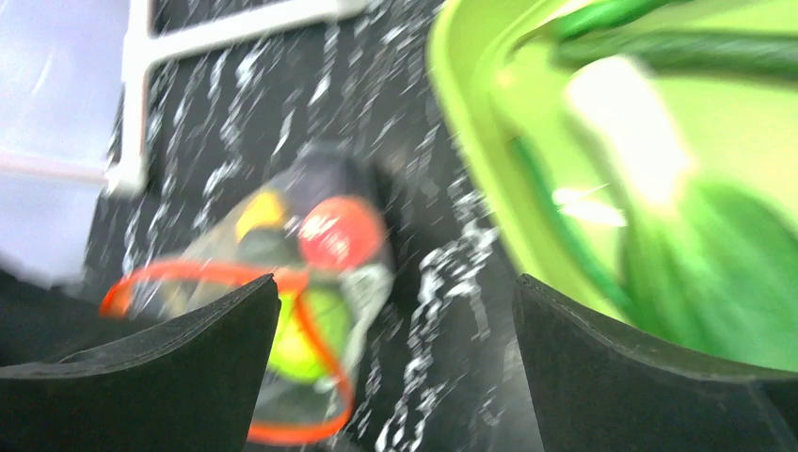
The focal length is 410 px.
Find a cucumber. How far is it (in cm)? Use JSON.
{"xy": [752, 54], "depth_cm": 26.7}
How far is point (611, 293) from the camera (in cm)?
30.6
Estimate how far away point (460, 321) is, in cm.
36.8
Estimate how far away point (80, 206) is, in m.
0.64
